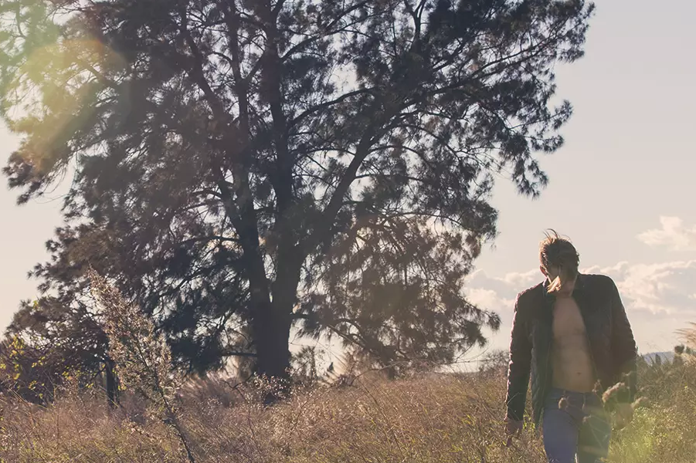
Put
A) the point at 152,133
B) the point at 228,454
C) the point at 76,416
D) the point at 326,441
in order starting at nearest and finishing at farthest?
the point at 228,454 → the point at 326,441 → the point at 76,416 → the point at 152,133

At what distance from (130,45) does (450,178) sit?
20.2 ft

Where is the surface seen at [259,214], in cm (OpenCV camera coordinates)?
(-157, -29, 2008)

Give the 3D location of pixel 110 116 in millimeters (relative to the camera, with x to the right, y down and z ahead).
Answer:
(-4100, -1987, 19494)

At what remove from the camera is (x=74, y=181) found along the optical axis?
1969cm

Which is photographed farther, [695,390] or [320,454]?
[695,390]

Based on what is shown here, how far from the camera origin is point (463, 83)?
20.8m

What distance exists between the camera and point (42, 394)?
1549cm

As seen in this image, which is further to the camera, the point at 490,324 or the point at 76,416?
the point at 490,324

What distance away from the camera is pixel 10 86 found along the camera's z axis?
66.1 feet

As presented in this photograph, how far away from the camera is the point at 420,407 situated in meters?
9.61

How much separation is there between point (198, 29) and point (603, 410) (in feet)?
50.2

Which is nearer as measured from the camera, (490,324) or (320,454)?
(320,454)

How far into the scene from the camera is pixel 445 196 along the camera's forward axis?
20.7 m

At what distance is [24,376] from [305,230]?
523 cm

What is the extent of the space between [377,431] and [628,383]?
2.72m

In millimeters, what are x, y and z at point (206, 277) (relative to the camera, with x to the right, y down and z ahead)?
(-2518, 819, 20252)

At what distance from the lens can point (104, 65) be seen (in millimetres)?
19821

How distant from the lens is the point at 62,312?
1938cm

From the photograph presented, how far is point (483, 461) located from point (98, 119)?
558 inches

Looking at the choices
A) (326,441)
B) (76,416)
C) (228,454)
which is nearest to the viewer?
(228,454)

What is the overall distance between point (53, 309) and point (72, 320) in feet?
2.66

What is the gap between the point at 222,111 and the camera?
20157 mm
